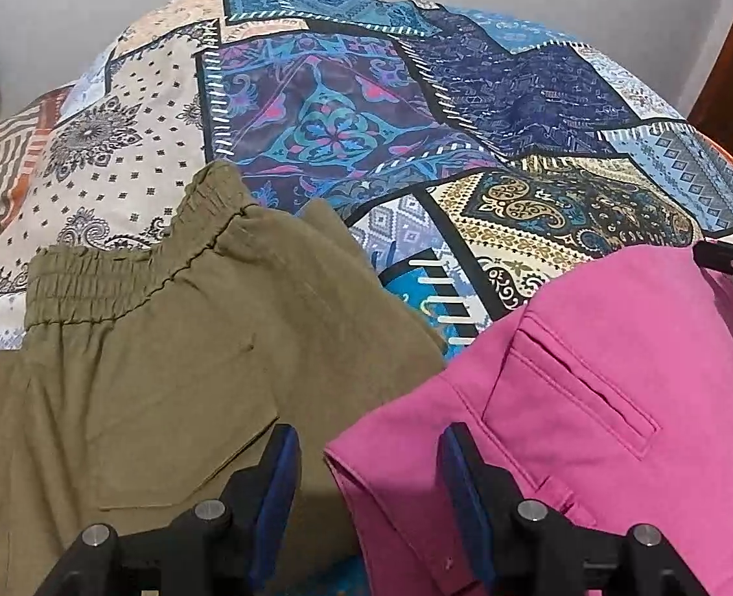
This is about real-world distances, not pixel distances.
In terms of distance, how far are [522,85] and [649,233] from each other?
0.734 ft

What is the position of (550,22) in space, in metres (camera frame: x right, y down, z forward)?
(0.682, -1.064, 1.120)

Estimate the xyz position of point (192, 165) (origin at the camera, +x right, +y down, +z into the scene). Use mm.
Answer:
(-138, -108, 283)

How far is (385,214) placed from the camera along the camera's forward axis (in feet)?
0.627

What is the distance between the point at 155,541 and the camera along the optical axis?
0.059 meters

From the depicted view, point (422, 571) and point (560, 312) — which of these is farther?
point (560, 312)

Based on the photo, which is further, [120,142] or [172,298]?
[120,142]

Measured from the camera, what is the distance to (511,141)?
0.926ft

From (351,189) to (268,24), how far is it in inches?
10.08

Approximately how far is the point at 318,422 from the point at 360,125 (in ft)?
0.815

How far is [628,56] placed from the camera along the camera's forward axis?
126.2 cm

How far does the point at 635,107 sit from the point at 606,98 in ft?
0.114

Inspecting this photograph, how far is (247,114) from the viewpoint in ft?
0.995

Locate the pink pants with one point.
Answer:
(615,435)

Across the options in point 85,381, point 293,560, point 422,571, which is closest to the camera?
point 422,571

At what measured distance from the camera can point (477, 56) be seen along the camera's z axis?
36.7 centimetres

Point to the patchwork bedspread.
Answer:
[343,111]

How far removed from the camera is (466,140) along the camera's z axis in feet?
0.850

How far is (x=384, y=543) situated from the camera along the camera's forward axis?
9.4cm
